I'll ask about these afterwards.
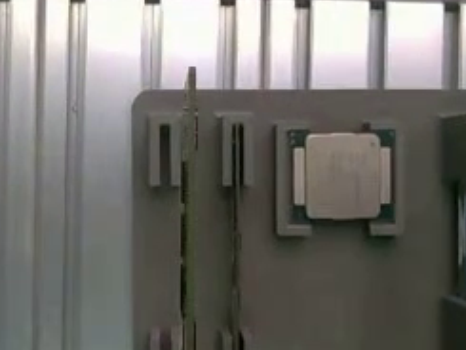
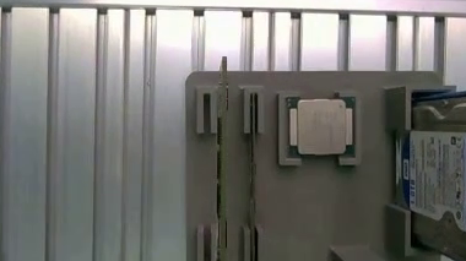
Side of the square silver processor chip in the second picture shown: right.
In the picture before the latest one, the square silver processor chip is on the right.
